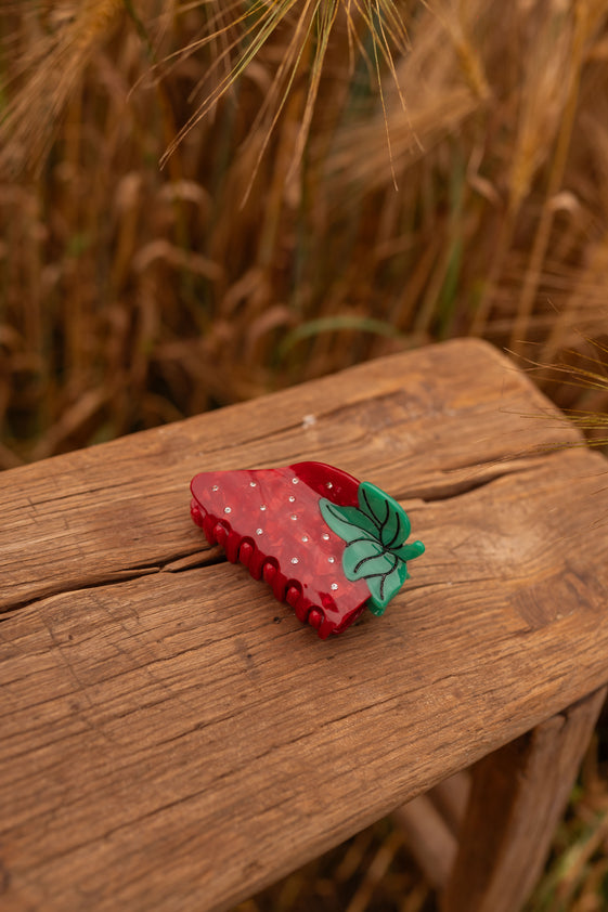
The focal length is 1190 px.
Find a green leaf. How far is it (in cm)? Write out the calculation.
Location: (374, 542)
Opposite edges: (359, 485), (391, 597)
Size in pixels = √((391 − 359)² + (597 − 485)²) = 116 px
Real size ≈ 3.8 cm
Depth = focal length × real size ÷ size in pixels = 1190 × 3.8 ÷ 116 = 39.0 cm
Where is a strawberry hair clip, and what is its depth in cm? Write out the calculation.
Location: (310, 538)
Opposite edges: (191, 484), (408, 577)
Size in pixels = √((408 − 191)² + (577 − 484)²) = 236 px
Real size ≈ 7.8 cm
Depth = focal length × real size ÷ size in pixels = 1190 × 7.8 ÷ 236 = 39.3 cm
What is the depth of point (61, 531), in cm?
40.6
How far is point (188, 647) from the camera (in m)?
0.379
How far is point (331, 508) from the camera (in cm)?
40.2
